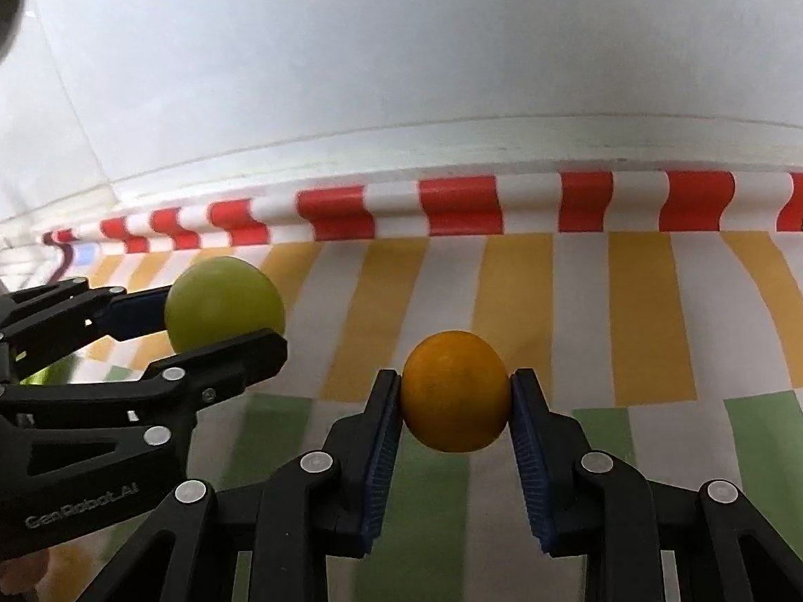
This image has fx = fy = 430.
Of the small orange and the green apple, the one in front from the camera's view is the small orange.
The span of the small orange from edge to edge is 1.1in.
